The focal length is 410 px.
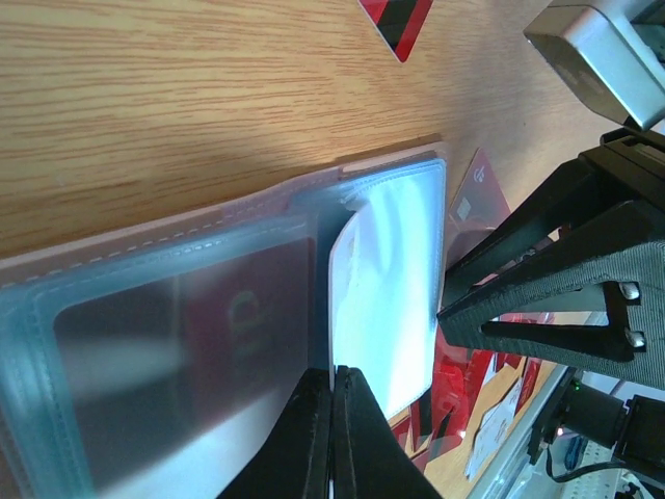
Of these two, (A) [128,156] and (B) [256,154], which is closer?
(A) [128,156]

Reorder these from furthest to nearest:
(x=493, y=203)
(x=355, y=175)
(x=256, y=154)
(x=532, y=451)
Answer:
(x=532, y=451)
(x=493, y=203)
(x=355, y=175)
(x=256, y=154)

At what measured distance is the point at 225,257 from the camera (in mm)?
96

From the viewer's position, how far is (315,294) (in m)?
0.124

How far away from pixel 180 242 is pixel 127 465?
5.2 centimetres

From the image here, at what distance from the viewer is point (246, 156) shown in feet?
0.307

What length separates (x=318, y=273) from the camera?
0.403 feet

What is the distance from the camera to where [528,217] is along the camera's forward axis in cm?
16.1

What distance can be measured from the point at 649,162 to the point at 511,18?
0.262ft

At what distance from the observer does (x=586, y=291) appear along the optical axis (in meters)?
0.170

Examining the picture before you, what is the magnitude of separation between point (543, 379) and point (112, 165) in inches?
19.48

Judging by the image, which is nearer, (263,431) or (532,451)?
(263,431)

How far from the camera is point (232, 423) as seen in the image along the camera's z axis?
0.371 feet

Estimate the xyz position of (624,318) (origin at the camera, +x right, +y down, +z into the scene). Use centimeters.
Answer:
(9.9, 2.4, 13.5)

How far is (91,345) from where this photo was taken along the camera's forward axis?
0.257 feet

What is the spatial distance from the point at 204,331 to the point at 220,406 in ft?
0.081

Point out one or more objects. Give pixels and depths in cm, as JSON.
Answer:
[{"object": "worktop", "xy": [156, 94], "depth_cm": 7.6}, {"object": "card holder", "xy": [177, 343], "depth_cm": 9.2}, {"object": "white card", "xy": [387, 281], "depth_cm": 14.5}]

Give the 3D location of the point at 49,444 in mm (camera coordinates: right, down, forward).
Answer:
(-54, 38, 78)
